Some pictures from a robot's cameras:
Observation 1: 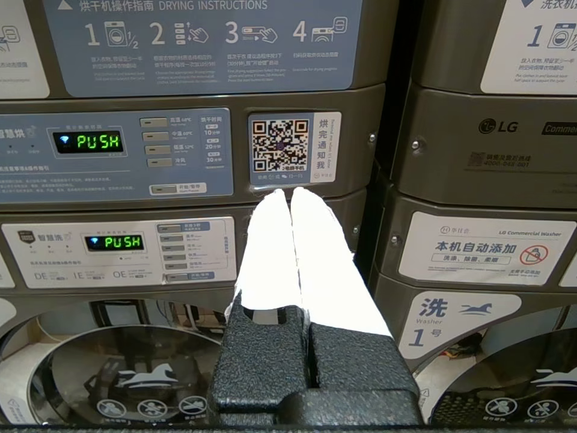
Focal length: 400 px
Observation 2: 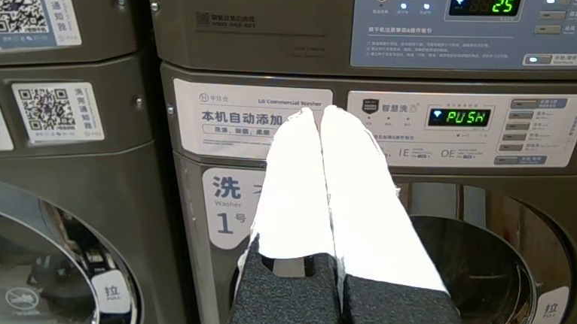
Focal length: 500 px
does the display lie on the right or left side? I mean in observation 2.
Right
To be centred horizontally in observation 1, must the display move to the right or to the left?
Right
